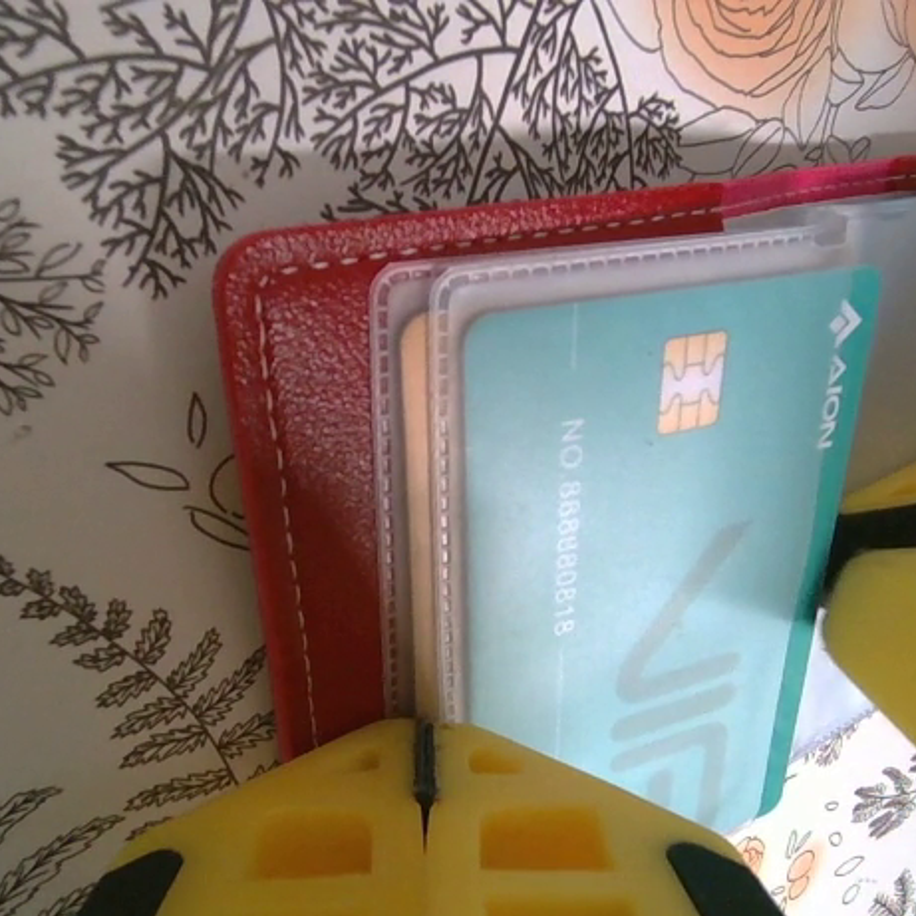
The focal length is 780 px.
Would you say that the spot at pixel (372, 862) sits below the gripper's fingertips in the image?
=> yes
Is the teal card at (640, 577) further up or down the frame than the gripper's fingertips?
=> up
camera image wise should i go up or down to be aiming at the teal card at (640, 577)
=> up
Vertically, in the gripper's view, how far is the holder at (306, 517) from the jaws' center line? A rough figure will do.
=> 0.03 metres up
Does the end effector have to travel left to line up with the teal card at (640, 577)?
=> no
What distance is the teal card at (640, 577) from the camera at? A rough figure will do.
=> 0.09 metres
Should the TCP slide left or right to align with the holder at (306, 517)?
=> left
